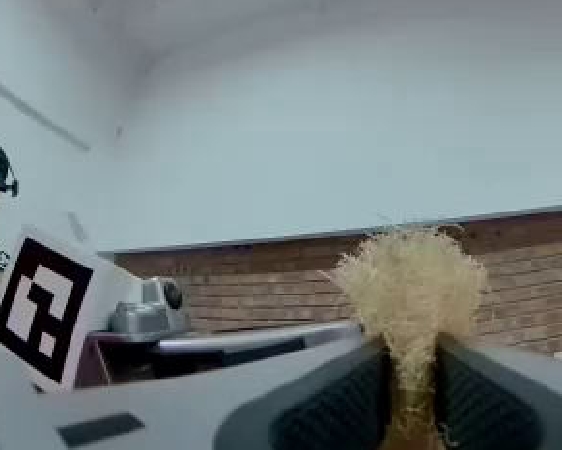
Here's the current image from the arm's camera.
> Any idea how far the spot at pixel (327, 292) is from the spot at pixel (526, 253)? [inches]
~36.7 in
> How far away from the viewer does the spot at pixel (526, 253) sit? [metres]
~0.947 m
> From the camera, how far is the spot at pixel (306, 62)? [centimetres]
~167.5 cm
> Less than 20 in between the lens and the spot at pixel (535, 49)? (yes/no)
no
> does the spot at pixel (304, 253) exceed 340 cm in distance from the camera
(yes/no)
no
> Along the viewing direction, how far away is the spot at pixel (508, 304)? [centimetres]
~94.3 cm
